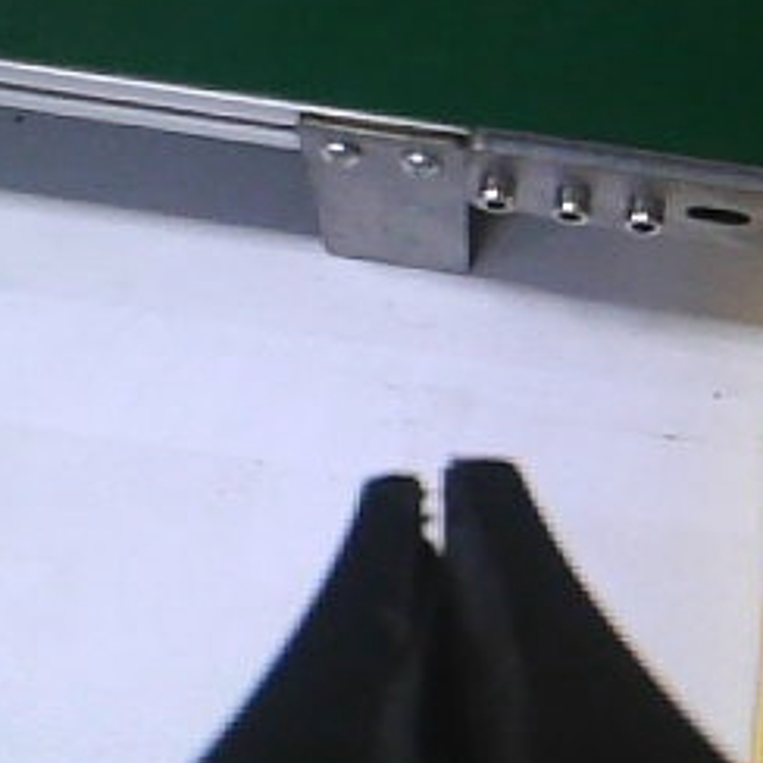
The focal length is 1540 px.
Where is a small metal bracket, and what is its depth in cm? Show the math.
Position in the image: (386, 182)
Opposite edges: (312, 184), (467, 203)
Span in pixels = √((467 − 312)² + (203 − 184)²) = 156 px
Real span ≈ 3.2 cm
Distance from the camera = focal length × real span / span in pixels = 1540 × 3.2 / 156 = 31.6 cm
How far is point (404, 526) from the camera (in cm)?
10.1
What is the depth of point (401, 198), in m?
0.311
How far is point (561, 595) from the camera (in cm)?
9.2
